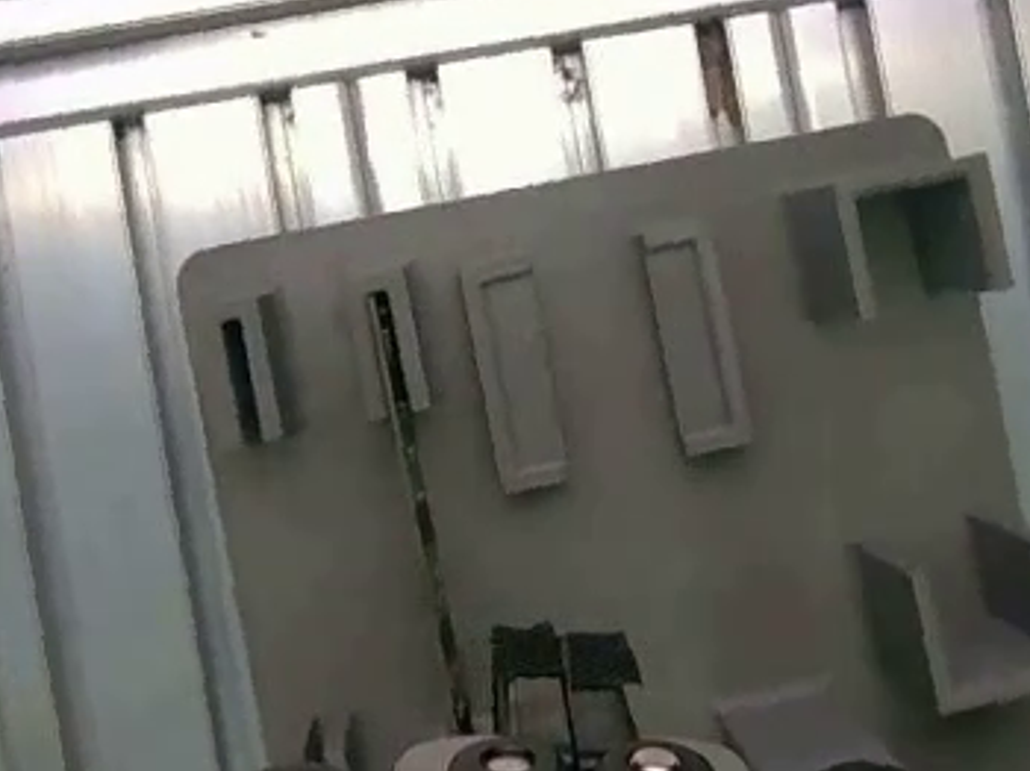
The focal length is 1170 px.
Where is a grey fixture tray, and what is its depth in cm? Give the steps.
Pixel: (704, 386)
Edge pixels: (241, 614), (1007, 466)
Size in pixels = sqrt((1007 - 241)^2 + (614 - 466)^2) = 780 px
Real size ≈ 20.5 cm
Depth = focal length * real size / size in pixels = 1170 * 20.5 / 780 = 30.8 cm
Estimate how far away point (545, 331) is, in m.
0.305
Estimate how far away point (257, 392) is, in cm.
28.0
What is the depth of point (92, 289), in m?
0.310
